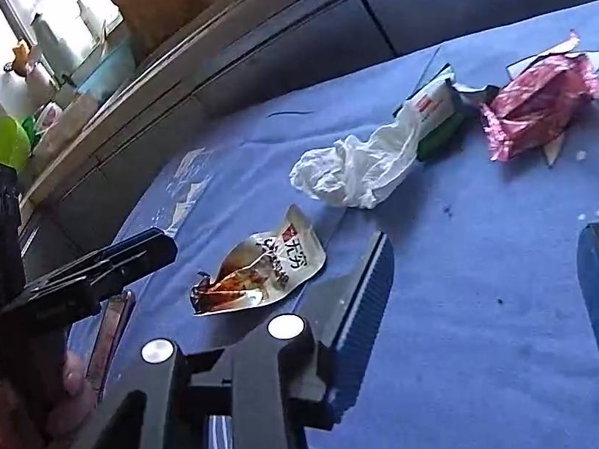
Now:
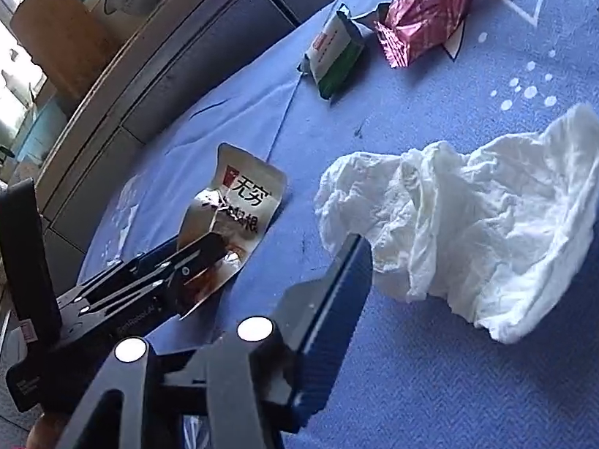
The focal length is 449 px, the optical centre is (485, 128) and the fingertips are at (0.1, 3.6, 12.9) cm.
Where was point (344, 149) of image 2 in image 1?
[432, 220]
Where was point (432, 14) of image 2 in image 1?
[538, 116]
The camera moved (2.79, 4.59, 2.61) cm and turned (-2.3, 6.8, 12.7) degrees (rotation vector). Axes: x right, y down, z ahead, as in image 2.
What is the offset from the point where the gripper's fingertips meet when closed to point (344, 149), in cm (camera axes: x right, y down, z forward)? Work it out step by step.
In image 1: (432, 220)
Lens distortion: small
With the camera's turn undone = (432, 220) rotated by (2.3, -6.8, -12.7) degrees = (398, 218)
Parallax in y = 218 − 149 = 69 px
Pixels from centre = 218 − 128 = 90 px
Depth = (focal length × move down − pixels from centre × move ahead) / parallax = (449 × 4.59 − 90 × 2.61) / 69 = (2060.91 − 234.9) / 69 = 1826.01 / 69 = 26.5 cm
Right of the camera ≈ -8.6 cm
Down from the camera ≈ 1.3 cm
Offset = (right, down, depth) − fingertips = (-8.6, 1.3, 26.5) − (0.1, 3.6, 12.9) = (-8.7, -2.3, 13.6) cm
Between the fingers? no
